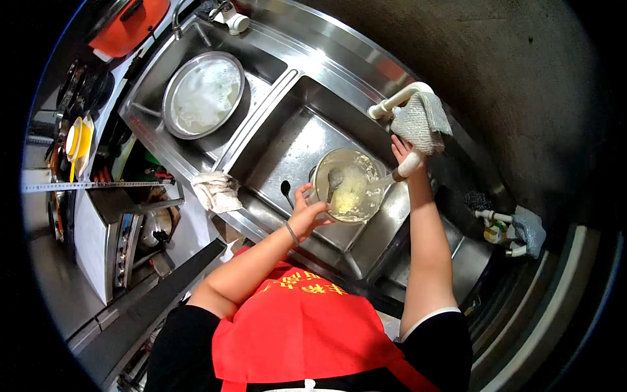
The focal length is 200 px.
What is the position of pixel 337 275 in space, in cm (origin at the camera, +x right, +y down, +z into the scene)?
(3.4, 26.5, 55.2)

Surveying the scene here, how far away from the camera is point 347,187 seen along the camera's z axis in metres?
0.53

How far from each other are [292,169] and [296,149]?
0.08 m

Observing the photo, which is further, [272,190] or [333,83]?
[272,190]

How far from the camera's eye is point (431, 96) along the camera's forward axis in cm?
22.4

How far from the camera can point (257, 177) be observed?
738 millimetres

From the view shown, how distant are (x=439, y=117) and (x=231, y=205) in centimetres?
50.4

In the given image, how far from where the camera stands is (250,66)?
0.70m

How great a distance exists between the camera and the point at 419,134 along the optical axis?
0.24 metres

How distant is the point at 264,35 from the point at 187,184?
519 millimetres

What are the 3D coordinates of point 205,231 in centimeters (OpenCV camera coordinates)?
(-85.3, 31.9, 121.0)

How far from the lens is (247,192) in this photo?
0.73m

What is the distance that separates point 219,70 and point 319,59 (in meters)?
0.43

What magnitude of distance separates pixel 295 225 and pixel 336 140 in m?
0.50

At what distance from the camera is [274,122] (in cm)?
69.9

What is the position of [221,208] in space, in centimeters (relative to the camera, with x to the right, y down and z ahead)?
(-28.3, 6.0, 48.6)

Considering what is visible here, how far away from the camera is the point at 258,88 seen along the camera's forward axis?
2.393 feet

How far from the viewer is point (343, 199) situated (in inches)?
20.70

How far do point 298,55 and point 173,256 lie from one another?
1.65m
